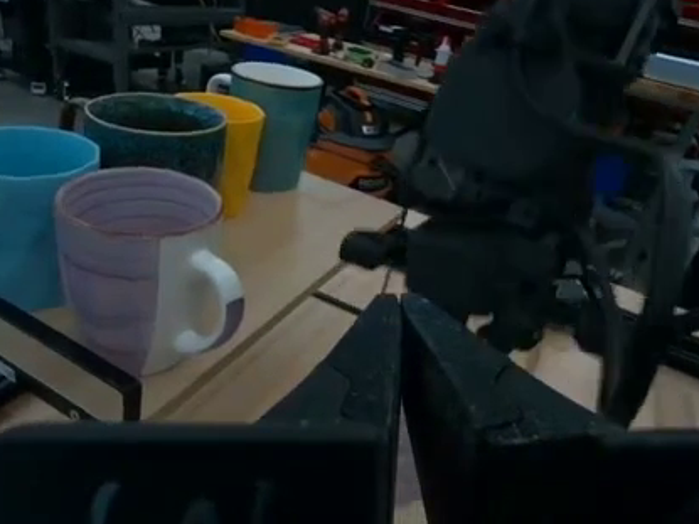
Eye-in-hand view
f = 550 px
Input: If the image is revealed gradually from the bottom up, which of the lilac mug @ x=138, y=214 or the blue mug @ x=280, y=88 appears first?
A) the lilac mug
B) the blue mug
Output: A)
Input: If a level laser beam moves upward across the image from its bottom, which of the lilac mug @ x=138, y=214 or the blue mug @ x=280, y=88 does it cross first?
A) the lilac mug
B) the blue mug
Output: A)
